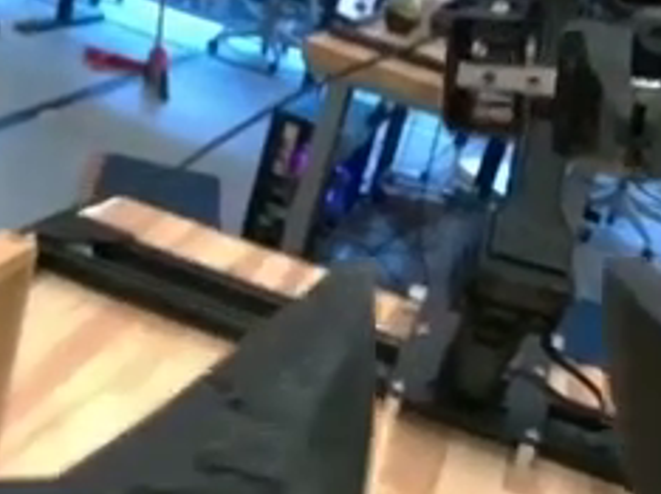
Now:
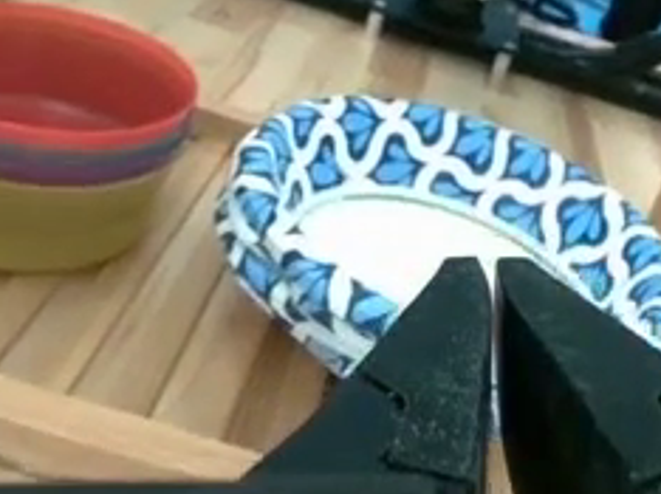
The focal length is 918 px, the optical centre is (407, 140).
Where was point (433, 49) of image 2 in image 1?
[453, 432]
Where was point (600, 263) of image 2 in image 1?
out of view
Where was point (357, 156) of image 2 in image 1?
out of view
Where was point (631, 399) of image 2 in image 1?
on the gripper
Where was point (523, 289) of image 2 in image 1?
on the gripper
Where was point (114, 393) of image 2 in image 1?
out of view
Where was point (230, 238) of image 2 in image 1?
out of view
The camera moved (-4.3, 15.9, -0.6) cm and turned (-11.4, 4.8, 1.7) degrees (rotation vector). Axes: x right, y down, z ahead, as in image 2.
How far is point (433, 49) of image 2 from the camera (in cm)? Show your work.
Match in image 1: (453, 432)
Lens distortion: small
Without the rotation = (453, 432) rotated by (11.4, -4.8, -1.7) degrees = (381, 240)
Parallax in y = 240 − 49 = 191 px
Pixels from centre = 240 − 140 = 100 px
Depth = (focal length × move down − pixels from centre × move ahead) / parallax = (918 × 15.9 − 100 × (-0.6)) / 191 = (14596.2 − (-60)) / 191 = 14656.2 / 191 = 76.7 cm
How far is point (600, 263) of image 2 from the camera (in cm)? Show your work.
Match in image 1: out of view, so can't triangulate
Depth by eye ≈ 39.5 cm
